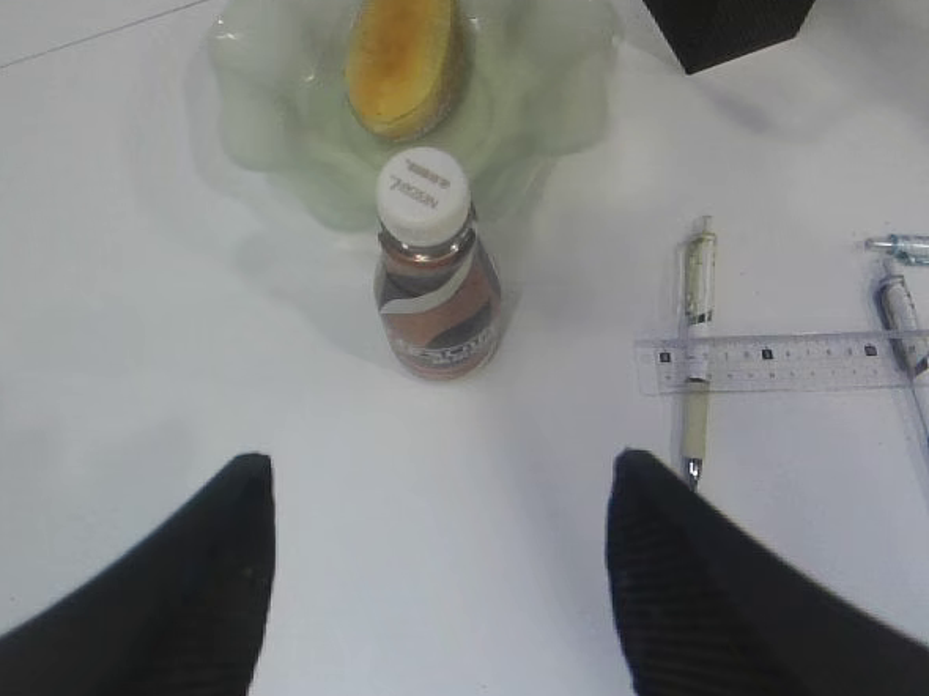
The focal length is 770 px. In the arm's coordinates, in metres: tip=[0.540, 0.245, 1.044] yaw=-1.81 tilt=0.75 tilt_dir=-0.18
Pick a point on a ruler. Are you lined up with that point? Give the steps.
Ruler: pixel (843, 359)
Going straight down, the gripper lands at: (461, 579)
Gap right in the picture ≈ 0.193 m
Gap up in the picture ≈ 0.106 m
Picture right, in the arm's axes = (cos(yaw), sin(yaw)) = (cos(-1.81), sin(-1.81)) = (-0.237, -0.972)
Picture up, in the arm's axes = (-sin(yaw), cos(yaw)) = (0.972, -0.237)
Move = gap right × picture right + gap up × picture up = 0.193 × (-0.237, -0.972) + 0.106 × (0.972, -0.237) = (0.057, -0.213) m
Goal = tip + move = (0.540, 0.245) + (0.057, -0.213) = (0.597, 0.032) m
Length of the move = √(0.057² + (-0.213)²) = 0.220 m
Lined up (within 0.02 m)? 0.220 ≥ 0.02, so no
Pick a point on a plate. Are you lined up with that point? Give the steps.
Plate: pixel (542, 25)
Going straight down, the gripper lands at: (461, 579)
Gap right in the picture ≈ 0.050 m
Gap up in the picture ≈ 0.299 m
Picture right, in the arm's axes = (cos(yaw), sin(yaw)) = (cos(-1.81), sin(-1.81)) = (-0.237, -0.972)
Picture up, in the arm's axes = (-sin(yaw), cos(yaw)) = (0.972, -0.237)
Move = gap right × picture right + gap up × picture up = 0.050 × (-0.237, -0.972) + 0.299 × (0.972, -0.237) = (0.279, -0.119) m
Goal = tip + move = (0.540, 0.245) + (0.279, -0.119) = (0.819, 0.126) m
Length of the move = √(0.279² + (-0.119)²) = 0.303 m
Lined up (within 0.02 m)? 0.303 ≥ 0.02, so no
